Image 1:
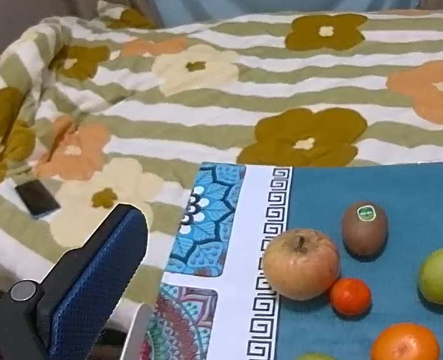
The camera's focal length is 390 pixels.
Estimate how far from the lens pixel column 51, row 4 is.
59.5 inches
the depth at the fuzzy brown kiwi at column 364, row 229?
15.0 inches
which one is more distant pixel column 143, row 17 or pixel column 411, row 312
Pixel column 143, row 17
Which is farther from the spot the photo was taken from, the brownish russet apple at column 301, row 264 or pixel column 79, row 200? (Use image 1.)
Pixel column 79, row 200
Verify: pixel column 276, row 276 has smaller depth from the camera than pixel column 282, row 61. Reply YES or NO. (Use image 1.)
YES
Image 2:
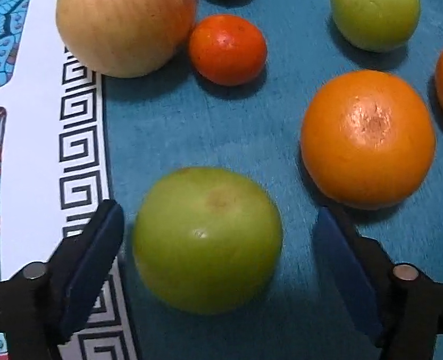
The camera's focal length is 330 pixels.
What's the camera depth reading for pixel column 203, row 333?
5.0 inches
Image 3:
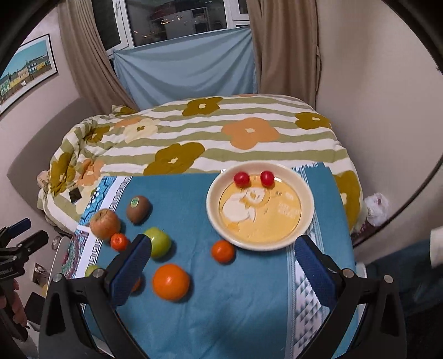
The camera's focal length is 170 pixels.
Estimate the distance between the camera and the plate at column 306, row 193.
11.9 inches
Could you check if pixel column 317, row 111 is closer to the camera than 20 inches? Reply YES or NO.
NO
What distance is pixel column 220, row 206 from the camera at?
13.2 inches
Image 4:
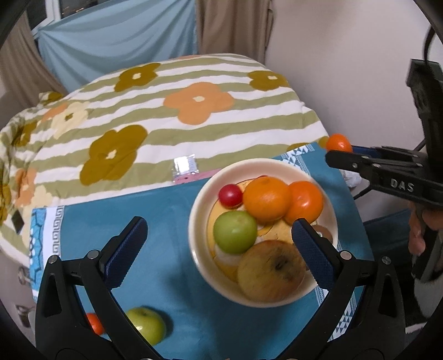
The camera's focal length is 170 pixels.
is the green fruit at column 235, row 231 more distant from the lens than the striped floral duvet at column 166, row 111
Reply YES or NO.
NO
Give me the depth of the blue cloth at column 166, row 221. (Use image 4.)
8.9 inches
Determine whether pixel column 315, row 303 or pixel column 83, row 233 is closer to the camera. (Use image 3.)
Pixel column 315, row 303
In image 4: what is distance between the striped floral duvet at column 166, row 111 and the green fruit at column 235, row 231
23.0 inches
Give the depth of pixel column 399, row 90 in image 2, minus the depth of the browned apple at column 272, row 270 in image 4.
-0.8 inches
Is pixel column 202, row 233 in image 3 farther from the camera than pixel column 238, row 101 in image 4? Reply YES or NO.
NO
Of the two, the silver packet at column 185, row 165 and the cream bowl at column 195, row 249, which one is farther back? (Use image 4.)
The silver packet
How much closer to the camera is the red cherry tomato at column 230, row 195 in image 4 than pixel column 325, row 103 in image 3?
31.3 inches
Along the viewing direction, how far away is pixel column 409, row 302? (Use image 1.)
13.4 inches
